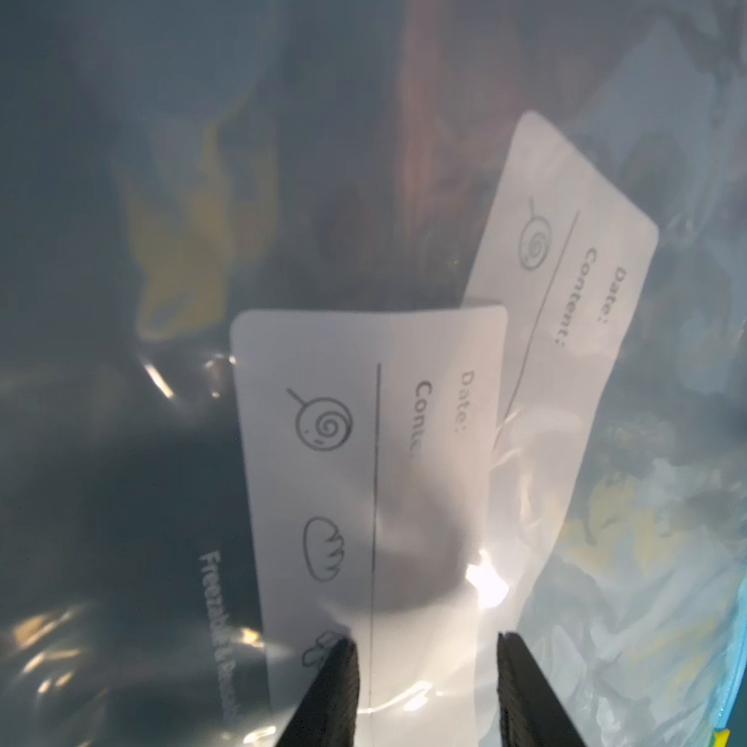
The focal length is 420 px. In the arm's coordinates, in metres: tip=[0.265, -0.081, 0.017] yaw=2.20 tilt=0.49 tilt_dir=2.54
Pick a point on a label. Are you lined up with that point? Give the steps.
Label: pixel (356, 421)
Spot straight below the gripper: (422, 630)
Error right in the image ~ -0.013 m
Error up in the image ~ 0.050 m
Image right, in the arm's axes = (cos(yaw), sin(yaw)) = (cos(2.20), sin(2.20)) = (-0.589, 0.808)
Image up, in the arm's axes = (-sin(yaw), cos(yaw)) = (-0.808, -0.589)
Move = error right * image right + error up * image up = -0.013 * (-0.589, 0.808) + 0.050 * (-0.808, -0.589) = (-0.033, -0.040) m
New position = tip + move = (0.265, -0.081) + (-0.033, -0.040) = (0.232, -0.121) m
Distance to move = sqrt((-0.033)**2 + (-0.040)**2) = 0.052 m
Lined up (within 0.02 m)? 0.052 >= 0.02, so no
